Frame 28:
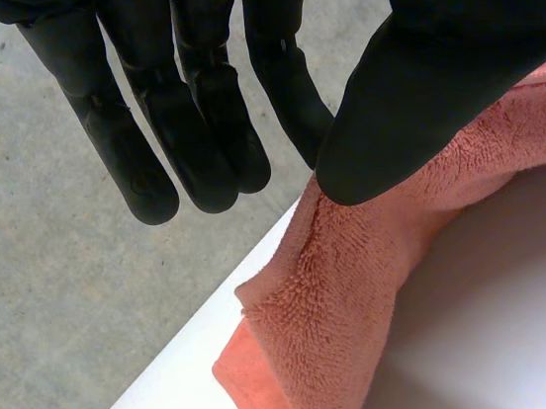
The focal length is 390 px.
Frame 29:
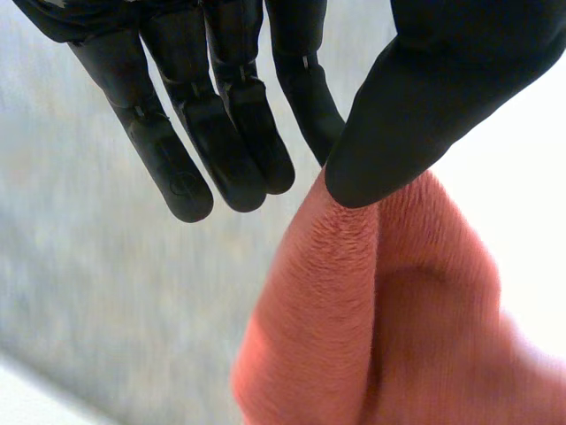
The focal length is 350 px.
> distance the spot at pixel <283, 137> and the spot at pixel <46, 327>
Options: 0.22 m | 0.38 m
0.38 m
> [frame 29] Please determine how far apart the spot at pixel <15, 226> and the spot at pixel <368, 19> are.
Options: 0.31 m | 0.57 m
0.57 m
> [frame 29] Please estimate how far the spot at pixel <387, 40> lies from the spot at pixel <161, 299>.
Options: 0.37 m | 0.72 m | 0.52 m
0.52 m
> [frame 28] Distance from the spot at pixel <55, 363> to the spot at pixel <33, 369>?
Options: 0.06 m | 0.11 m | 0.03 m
0.03 m
